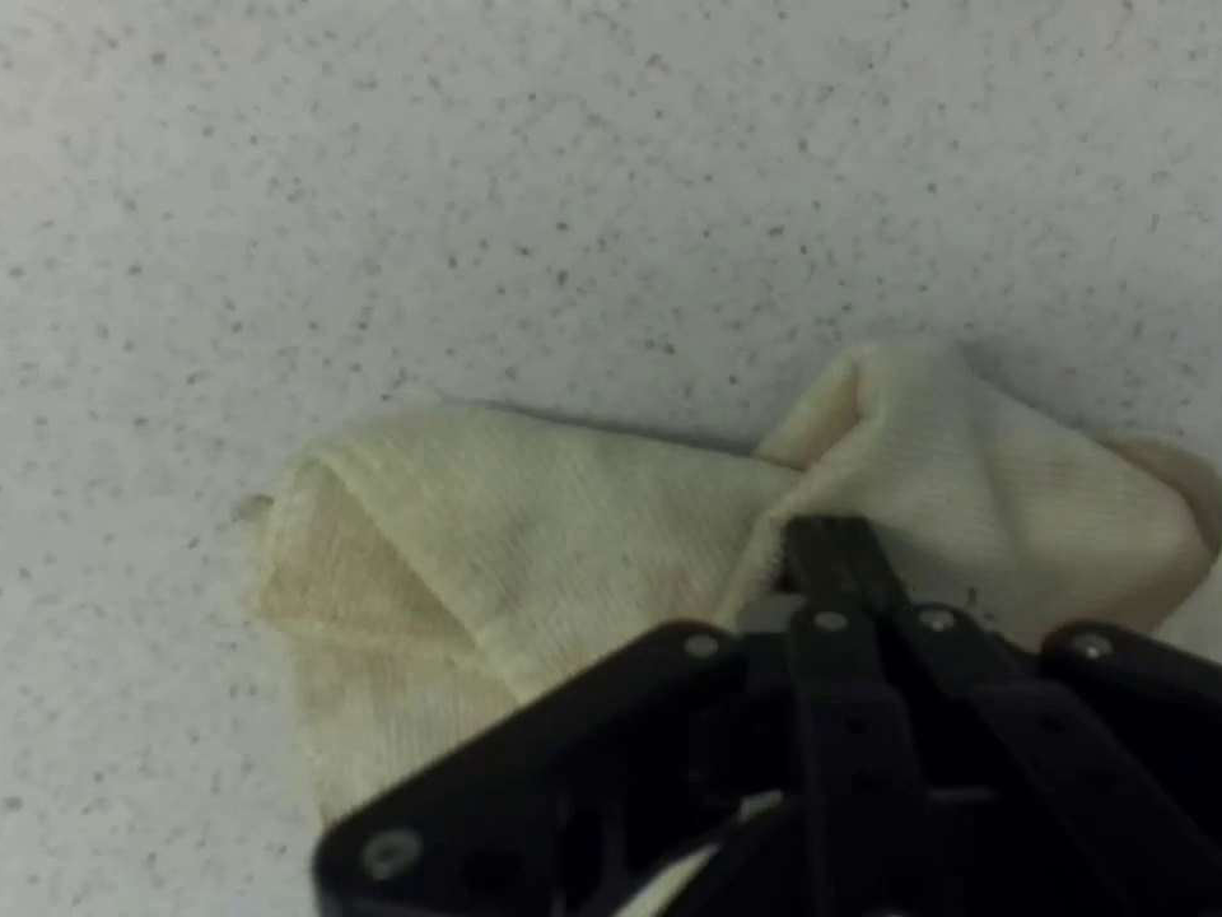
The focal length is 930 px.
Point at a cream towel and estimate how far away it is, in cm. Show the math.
Position in the image: (491, 539)
Endpoints: (282, 630), (1215, 474)
Apparent size = √((1215 − 282)² + (630 − 474)²) = 946 px
Actual size ≈ 18.3 cm
Distance from the camera = focal length × actual size / apparent size = 930 × 18.3 / 946 = 18.0 cm
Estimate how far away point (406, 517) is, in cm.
16.8
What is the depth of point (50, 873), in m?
0.187
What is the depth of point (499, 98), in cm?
16.2
